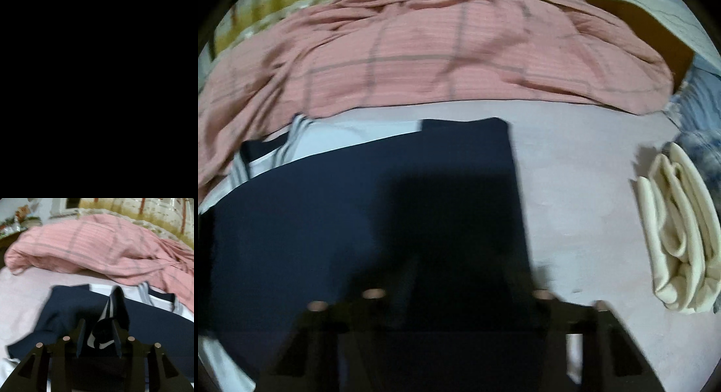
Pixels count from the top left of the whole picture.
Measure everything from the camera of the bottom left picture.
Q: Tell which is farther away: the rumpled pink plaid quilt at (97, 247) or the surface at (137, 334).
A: rumpled pink plaid quilt at (97, 247)
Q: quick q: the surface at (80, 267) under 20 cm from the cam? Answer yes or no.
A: no
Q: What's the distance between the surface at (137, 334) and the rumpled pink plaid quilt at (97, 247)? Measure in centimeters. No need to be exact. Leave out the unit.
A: 23
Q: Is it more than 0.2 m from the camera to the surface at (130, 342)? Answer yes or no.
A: no
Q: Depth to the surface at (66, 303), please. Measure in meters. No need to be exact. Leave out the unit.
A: 0.19
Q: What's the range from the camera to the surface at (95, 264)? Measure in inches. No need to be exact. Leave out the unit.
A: 10
